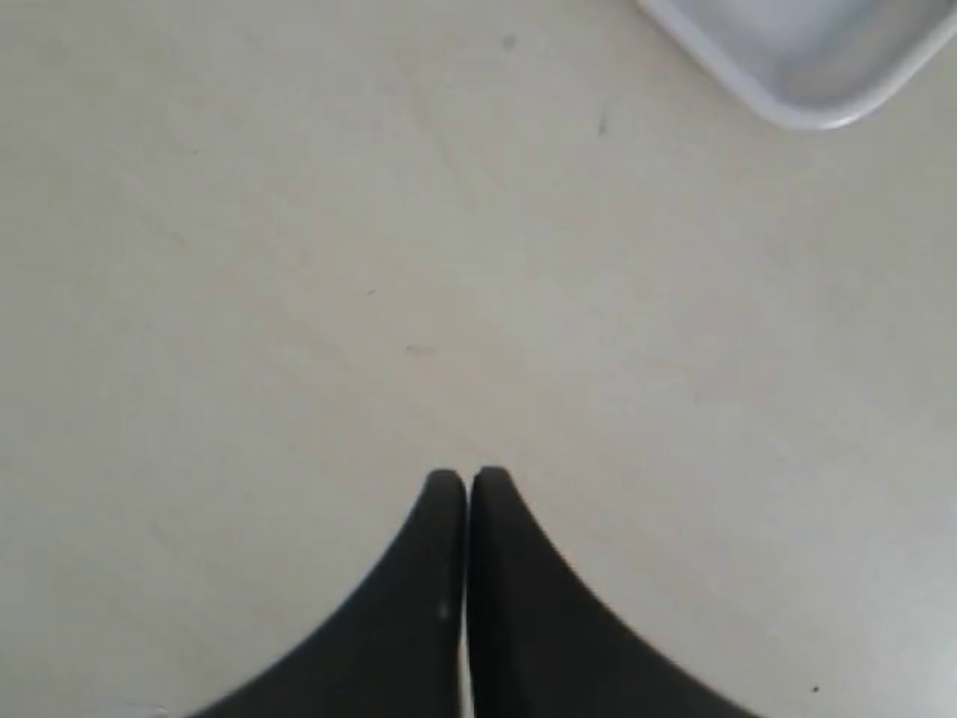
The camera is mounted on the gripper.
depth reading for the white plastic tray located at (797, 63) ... 231 mm
